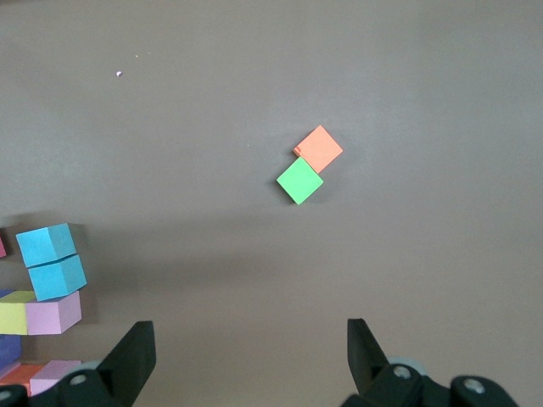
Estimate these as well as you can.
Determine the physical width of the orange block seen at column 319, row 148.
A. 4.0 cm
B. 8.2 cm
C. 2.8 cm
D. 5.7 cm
D. 5.7 cm
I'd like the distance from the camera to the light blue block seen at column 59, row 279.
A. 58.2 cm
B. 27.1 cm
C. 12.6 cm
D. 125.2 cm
A. 58.2 cm
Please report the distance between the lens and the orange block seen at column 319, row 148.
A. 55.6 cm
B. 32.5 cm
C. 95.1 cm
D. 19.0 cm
A. 55.6 cm
